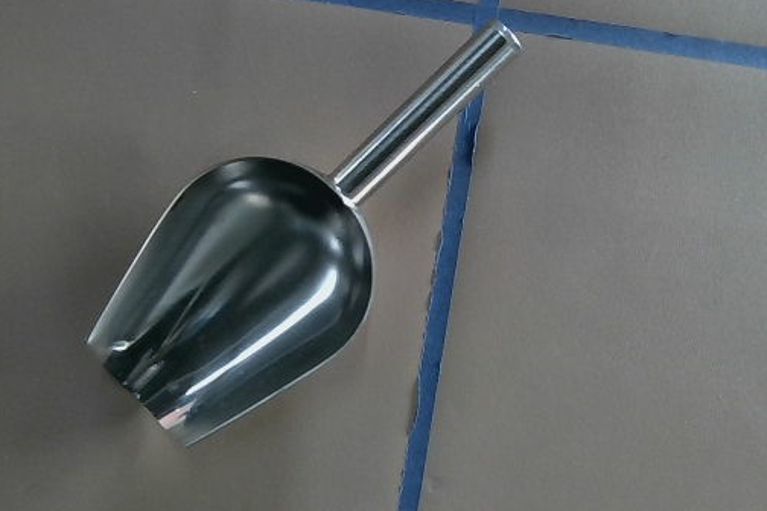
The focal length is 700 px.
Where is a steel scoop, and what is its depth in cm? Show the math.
Location: (244, 292)
Endpoints: (136, 394), (505, 25)
Apparent size = sqrt((505 - 136)**2 + (394 - 25)**2) = 522 px
Physical size ~ 23.5 cm
Distance from the camera = focal length * physical size / apparent size = 700 * 23.5 / 522 = 31.5 cm
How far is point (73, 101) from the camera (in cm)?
34.0
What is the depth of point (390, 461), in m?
0.35
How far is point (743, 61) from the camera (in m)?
0.34
